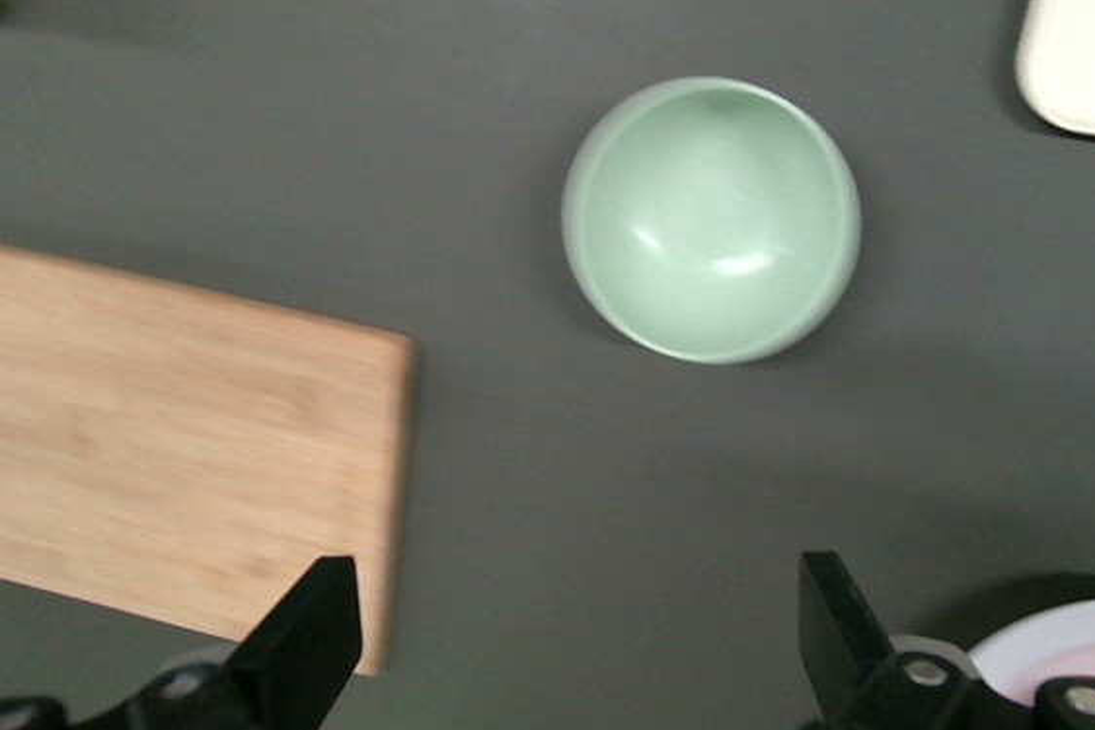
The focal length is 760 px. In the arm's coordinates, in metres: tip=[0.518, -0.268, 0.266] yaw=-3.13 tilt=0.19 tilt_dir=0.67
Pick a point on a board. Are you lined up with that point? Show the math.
Board: at (201, 440)
Where the gripper would land: (675, 350)
Error right in the image ≈ -0.307 m
Error up in the image ≈ -0.073 m
Image right, in the arm's axes = (cos(yaw), sin(yaw)) = (cos(-3.13), sin(-3.13)) = (-1.000, -0.012)
Image up, in the arm's axes = (-sin(yaw), cos(yaw)) = (0.012, -1.000)
Move = error right · image right + error up · image up = -0.307 · (-1.000, -0.012) + (-0.073) · (0.012, -1.000) = (0.306, 0.077) m
New position = tip + move = (0.518, -0.268) + (0.306, 0.077) = (0.824, -0.191) m
Distance to move = √(0.306² + 0.077²) = 0.316 m
Lined up (within 0.02 m)? 0.316 ≥ 0.02, so no
